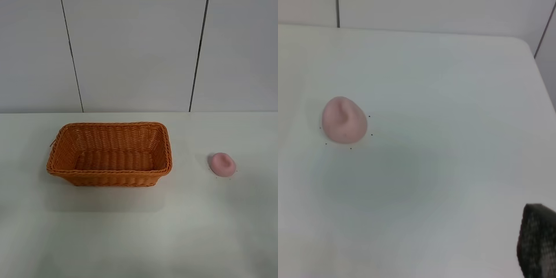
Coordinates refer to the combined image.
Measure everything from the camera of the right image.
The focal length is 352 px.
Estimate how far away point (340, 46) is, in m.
0.652
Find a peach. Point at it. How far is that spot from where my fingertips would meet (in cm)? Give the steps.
Where the fingertips would meet: pixel (382, 227), depth ~ 12.0 cm
Peach: pixel (344, 120), depth ~ 48.2 cm
Forward = object depth - fingertip depth = 48.2 - 12.0 = 36.2 cm
Right of the fingertips ~ -4.5 cm
Down from the fingertips ~ -5.6 cm
Total distance = sqrt(forward**2 + right**2 + down**2) = sqrt(36.2**2 + (-4.5)**2 + (-5.6)**2) = 36.9 cm
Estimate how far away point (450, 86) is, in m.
0.582
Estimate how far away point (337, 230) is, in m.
0.408
